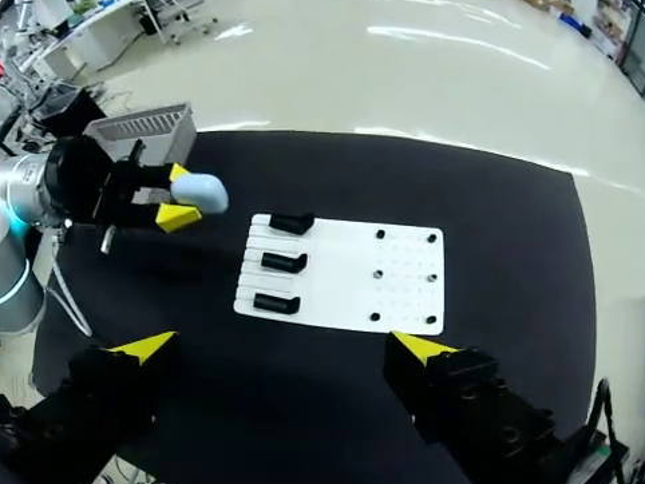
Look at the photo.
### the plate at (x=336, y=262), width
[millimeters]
About 157 mm.

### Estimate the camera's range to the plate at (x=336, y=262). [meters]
About 0.395 m.

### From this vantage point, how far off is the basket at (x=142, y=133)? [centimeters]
About 56.6 cm.

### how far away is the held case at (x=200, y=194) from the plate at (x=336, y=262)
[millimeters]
About 226 mm.

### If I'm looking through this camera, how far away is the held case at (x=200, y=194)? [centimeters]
About 23.5 cm.

